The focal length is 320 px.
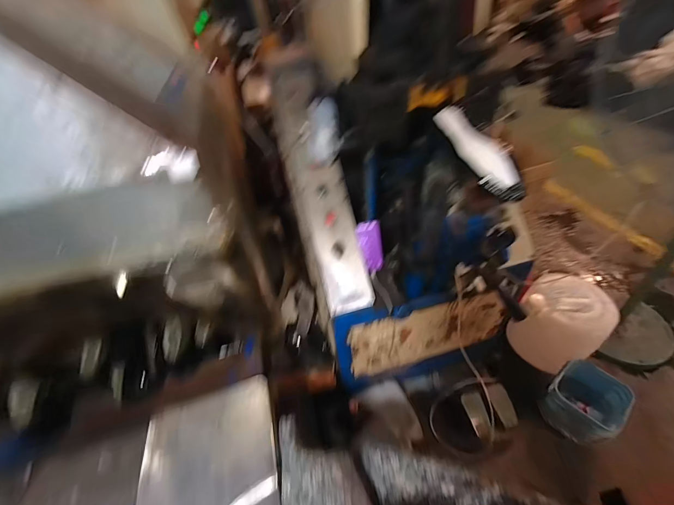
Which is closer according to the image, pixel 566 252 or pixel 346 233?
pixel 346 233

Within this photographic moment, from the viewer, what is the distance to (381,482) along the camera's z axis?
54.8 centimetres

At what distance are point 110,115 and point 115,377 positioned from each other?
574mm

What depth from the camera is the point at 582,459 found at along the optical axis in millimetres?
1168

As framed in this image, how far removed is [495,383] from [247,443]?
3.357 ft

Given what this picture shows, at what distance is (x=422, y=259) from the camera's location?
99.1cm

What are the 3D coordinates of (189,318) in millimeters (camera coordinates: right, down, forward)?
(-357, 159, 764)

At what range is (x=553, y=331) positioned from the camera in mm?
1242

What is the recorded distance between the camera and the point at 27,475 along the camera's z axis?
56.4cm

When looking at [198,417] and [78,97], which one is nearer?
[78,97]

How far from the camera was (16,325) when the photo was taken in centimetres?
72.2

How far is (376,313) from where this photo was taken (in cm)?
91.7

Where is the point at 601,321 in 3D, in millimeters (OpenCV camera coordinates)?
(992, 259, 1184)

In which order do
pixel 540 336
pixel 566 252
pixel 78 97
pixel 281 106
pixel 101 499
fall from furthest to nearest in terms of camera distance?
pixel 566 252 > pixel 540 336 > pixel 281 106 > pixel 101 499 > pixel 78 97

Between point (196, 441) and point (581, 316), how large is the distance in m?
1.343

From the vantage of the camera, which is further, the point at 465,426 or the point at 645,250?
the point at 645,250

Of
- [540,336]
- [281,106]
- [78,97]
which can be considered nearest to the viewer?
[78,97]

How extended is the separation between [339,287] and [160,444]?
52.2cm

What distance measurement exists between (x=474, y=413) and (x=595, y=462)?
0.445 m

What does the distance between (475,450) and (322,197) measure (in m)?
1.048

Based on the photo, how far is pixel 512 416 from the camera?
1153mm

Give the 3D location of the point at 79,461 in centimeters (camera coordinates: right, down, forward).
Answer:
(-45.8, 37.1, 56.1)

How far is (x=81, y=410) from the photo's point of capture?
0.656 m
